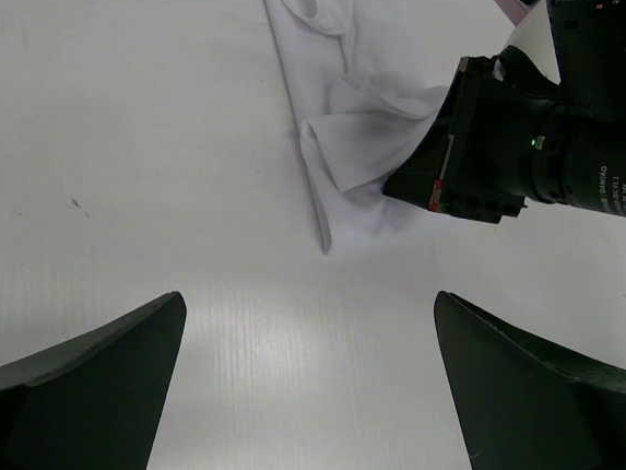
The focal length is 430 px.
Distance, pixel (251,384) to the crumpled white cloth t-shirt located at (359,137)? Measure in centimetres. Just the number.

22.1

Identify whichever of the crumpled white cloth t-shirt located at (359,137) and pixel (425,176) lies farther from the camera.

crumpled white cloth t-shirt located at (359,137)

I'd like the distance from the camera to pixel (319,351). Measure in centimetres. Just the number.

32.4

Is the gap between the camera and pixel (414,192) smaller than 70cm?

Yes

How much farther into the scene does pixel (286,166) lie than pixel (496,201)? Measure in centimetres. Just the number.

8.1

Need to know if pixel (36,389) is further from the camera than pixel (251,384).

No

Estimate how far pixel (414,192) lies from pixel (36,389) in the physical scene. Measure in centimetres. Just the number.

27.4

